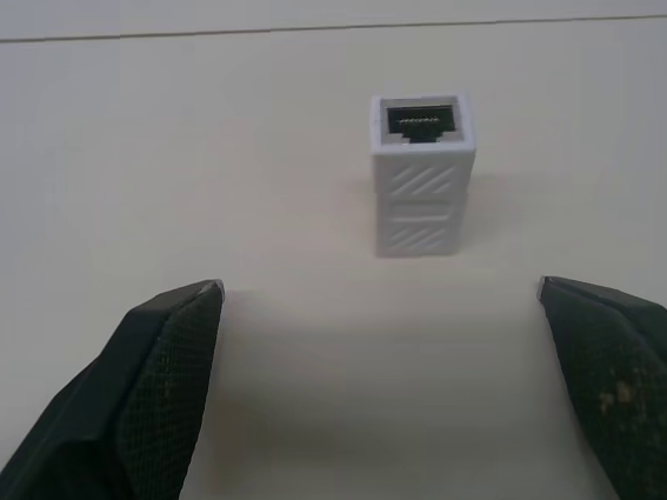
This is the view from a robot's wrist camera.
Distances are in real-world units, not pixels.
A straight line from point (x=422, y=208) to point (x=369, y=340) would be 30 mm long.
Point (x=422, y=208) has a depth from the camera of 94 mm.
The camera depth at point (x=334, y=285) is 105 mm.
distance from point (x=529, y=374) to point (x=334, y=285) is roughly 45 mm
